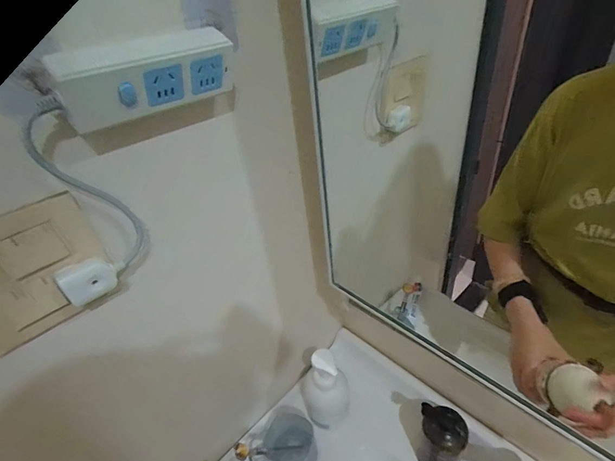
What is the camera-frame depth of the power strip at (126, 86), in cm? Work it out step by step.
Edges: (56, 92), (233, 44)
Real span parallel to the image plane ≈ 16.2 cm
Span in the image = √((233 − 56)² + (92 − 44)²) = 183 px
Focal length ≈ 340 px
Depth = focal length × real span ÷ span in the image = 340 × 16.2 ÷ 183 = 30.1 cm
